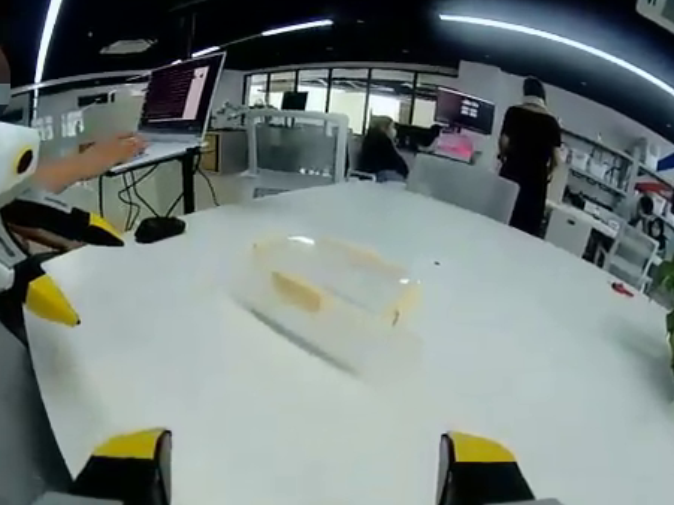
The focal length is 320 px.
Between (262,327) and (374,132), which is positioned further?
(374,132)

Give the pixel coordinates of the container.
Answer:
[328,292]

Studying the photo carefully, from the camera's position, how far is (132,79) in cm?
376.4

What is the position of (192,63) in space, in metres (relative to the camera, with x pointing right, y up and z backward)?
(-0.358, 0.510, -0.657)

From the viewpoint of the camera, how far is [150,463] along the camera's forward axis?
6.4cm

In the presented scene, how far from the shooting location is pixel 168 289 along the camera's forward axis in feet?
1.216

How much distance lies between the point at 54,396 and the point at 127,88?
5414 millimetres

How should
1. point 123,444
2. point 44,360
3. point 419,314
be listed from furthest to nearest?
point 419,314 > point 44,360 > point 123,444

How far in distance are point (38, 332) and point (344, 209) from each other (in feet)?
2.239

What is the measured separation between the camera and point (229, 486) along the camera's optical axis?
0.162 meters

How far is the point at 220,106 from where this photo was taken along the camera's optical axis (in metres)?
4.849

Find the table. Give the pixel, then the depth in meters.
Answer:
(313, 437), 0.214 meters

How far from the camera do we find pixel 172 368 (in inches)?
9.96

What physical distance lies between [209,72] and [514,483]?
2.751ft

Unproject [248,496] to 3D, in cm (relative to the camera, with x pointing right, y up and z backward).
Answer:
(-5.5, -16.3, -15.8)

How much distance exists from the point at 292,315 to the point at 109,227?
0.746 ft

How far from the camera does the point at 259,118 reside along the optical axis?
121.9 centimetres

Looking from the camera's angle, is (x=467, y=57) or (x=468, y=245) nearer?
(x=468, y=245)

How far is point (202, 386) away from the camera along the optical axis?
0.792ft
